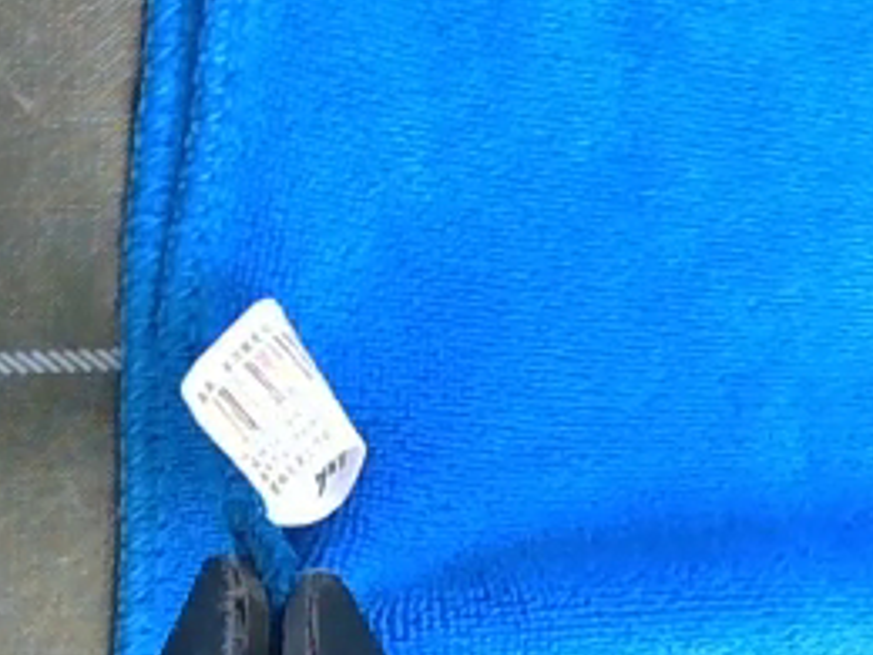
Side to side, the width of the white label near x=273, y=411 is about 1.5 cm.
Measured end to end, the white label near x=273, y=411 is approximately 2.5 cm.
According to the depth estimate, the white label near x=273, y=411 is 15.8 cm from the camera.
